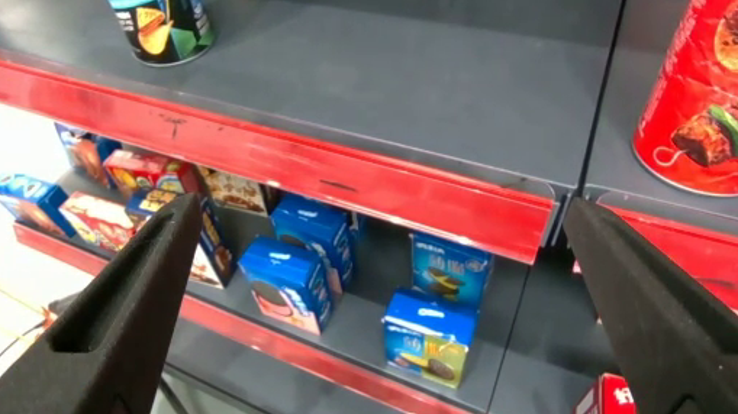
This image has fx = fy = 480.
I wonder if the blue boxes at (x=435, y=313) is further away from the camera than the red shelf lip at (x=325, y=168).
yes
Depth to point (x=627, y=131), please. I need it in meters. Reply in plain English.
Measured from the camera, point (x=627, y=131) is 0.279 meters away.
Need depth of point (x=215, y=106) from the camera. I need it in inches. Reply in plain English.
The range from the camera to point (x=215, y=106) is 13.2 inches.
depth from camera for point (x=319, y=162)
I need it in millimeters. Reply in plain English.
The camera is separated from point (x=319, y=162) by 309 millimeters.
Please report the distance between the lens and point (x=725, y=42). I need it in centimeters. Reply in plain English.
Point (x=725, y=42) is at a depth of 20.1 centimeters.
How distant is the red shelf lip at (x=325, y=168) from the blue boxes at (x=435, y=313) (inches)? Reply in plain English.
The blue boxes at (x=435, y=313) and the red shelf lip at (x=325, y=168) are 11.2 inches apart.
